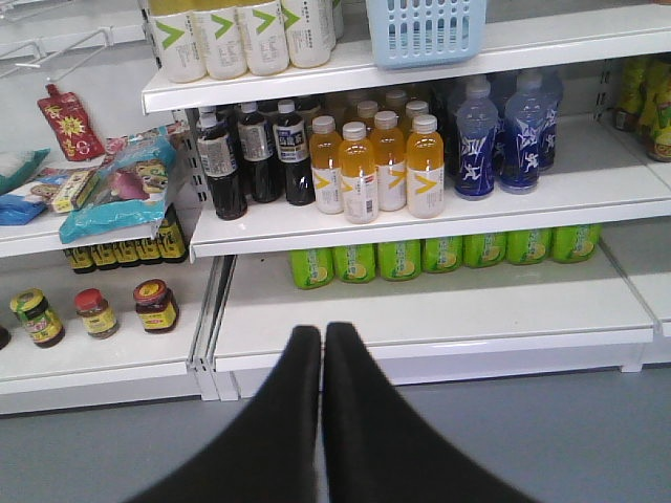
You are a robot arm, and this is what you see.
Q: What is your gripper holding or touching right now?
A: Nothing
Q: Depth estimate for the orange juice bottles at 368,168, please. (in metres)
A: 0.910m
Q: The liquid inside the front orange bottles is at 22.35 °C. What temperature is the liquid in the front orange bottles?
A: 22.35 °C
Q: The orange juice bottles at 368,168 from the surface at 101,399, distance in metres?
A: 0.804m
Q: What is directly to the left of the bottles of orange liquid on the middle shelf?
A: Dark bottles with black caps
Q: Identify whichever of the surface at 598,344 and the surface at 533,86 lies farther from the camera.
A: the surface at 598,344
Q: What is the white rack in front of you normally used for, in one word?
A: Storage
